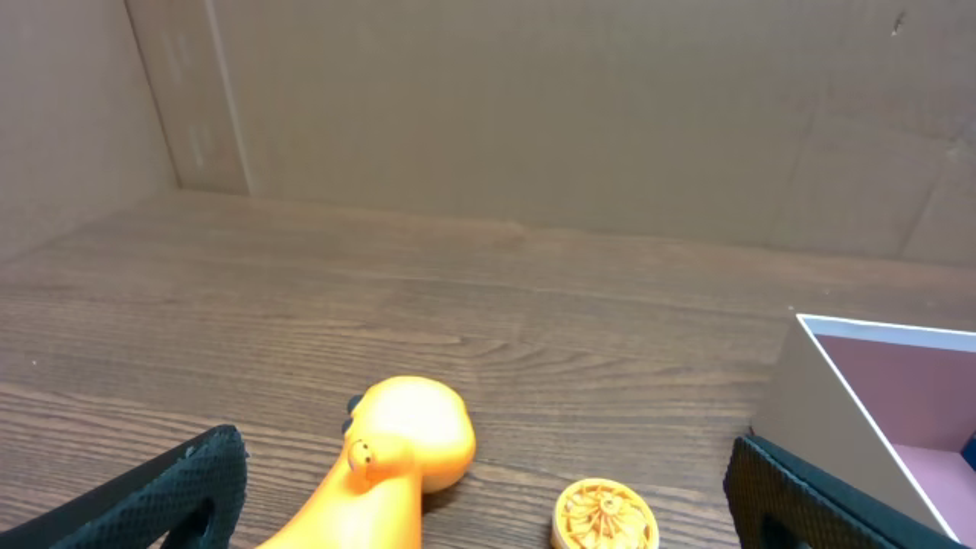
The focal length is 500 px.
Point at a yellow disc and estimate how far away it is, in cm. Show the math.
Pixel: (606, 513)
Edge pixels: (554, 513), (651, 513)
Apparent size = 651 - 554 = 97 px
Real size ≈ 5.0 cm
Depth = focal length × real size / apparent size = 500 × 5.0 / 97 = 25.8 cm
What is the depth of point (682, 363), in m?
0.393
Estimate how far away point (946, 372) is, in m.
0.294
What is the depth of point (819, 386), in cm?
27.5
